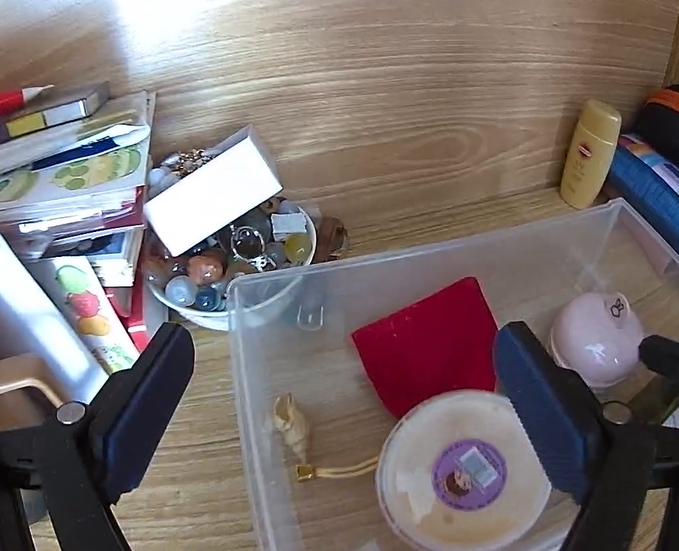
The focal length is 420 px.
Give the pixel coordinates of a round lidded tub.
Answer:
[463,474]

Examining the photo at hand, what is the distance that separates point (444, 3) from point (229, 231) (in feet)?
0.675

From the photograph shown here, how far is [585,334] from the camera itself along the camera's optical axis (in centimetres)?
20.8

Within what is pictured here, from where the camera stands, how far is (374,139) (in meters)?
0.289

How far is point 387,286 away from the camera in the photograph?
0.735ft

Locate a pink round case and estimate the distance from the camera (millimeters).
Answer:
(598, 336), 204 millimeters

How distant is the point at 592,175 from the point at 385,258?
244 millimetres

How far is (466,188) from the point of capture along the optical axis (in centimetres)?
34.7

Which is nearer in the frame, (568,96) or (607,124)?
(607,124)

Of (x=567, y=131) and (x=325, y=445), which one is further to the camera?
(x=567, y=131)

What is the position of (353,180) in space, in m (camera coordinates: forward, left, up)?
(0.308, -0.010, 0.072)

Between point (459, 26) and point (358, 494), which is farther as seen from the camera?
point (459, 26)

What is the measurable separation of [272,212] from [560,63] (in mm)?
270

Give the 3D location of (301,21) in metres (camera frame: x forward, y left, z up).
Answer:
(0.217, 0.024, 0.153)

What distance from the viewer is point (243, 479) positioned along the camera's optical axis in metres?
0.200

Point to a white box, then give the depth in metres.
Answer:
[209,191], 0.201 metres

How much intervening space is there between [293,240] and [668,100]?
0.370 m

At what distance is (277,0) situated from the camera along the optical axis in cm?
20.3

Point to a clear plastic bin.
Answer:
[250, 386]

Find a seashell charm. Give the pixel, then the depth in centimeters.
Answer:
(292,427), 20.6 centimeters

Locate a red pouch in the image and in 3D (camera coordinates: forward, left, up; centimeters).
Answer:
(429, 342), at (22.3, -4.9, -3.8)

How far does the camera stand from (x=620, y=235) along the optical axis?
0.238m

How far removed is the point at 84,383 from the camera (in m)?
0.206
